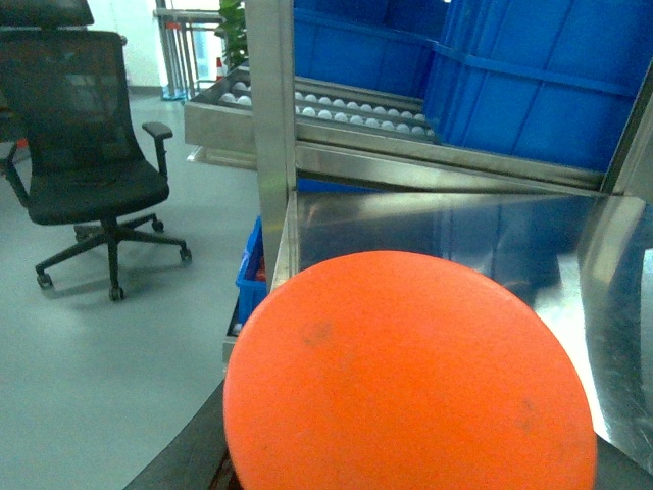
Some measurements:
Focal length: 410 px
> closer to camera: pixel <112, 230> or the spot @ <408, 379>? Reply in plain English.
The closer one is the spot @ <408, 379>.
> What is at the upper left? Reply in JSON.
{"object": "black office chair"}
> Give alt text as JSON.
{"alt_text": "A rounded orange object close to the camera, with a shiny metal surface, blue bins and an office chair behind it"}
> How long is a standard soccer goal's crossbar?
The inside distance between the posts is 7.32 metres, so the crossbar spans about that length.
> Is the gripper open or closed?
It isn't possible to tell, as the gripper's jaws can't be clearly seen.
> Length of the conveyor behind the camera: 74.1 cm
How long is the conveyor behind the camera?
74.1 cm
